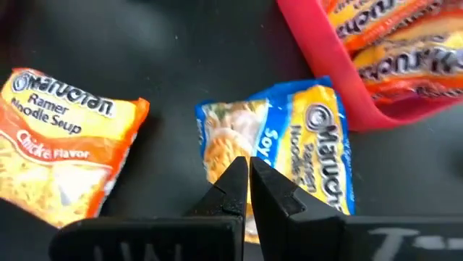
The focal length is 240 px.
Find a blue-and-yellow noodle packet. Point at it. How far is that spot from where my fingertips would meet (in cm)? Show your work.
Where the fingertips would meet: at (252, 169), depth ≈ 10.9 cm
Blue-and-yellow noodle packet: at (283, 127), depth ≈ 17.4 cm
Forward = object depth - fingertip depth = 17.4 - 10.9 = 6.5 cm
Right of the fingertips ≈ 2.9 cm
Down from the fingertips ≈ -2.0 cm
Straight-line distance = √(forward² + right² + down²) = √(6.5² + 2.9² + (-2.0)²) = 7.4 cm
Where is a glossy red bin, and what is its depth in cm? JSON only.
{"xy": [370, 117], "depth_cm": 15.1}
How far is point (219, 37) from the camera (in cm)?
23.2
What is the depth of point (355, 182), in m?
0.20
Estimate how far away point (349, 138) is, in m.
0.21
